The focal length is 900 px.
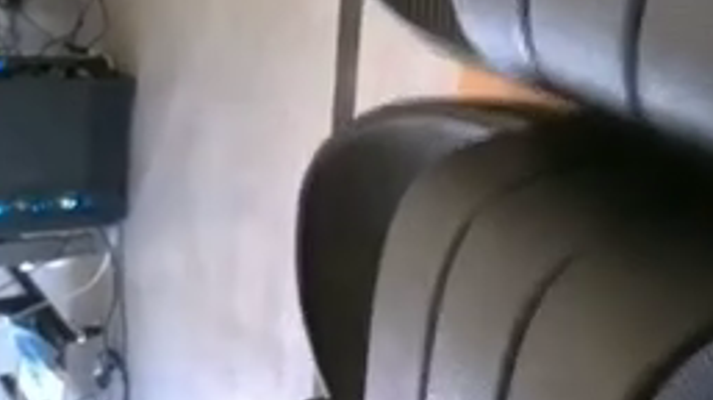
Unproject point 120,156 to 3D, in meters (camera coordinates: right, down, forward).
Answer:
(-0.749, -0.130, 2.947)

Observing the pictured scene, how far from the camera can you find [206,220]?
2.570 metres

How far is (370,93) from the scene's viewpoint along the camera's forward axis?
1909mm

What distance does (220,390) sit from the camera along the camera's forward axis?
2.600 metres

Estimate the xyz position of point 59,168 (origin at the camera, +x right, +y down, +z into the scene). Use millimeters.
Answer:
(-923, -92, 2885)

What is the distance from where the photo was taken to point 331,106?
79.82 inches

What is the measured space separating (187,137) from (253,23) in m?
0.487

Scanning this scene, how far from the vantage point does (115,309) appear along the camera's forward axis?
3.180 m

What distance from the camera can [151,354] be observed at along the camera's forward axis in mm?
2969

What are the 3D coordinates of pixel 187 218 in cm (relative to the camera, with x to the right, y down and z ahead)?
(-49.0, 5.9, 266.8)

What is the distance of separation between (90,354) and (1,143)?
2.728 feet

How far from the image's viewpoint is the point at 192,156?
259.6 centimetres

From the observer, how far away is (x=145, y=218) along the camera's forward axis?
291.0cm

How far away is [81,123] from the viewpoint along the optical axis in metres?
2.858
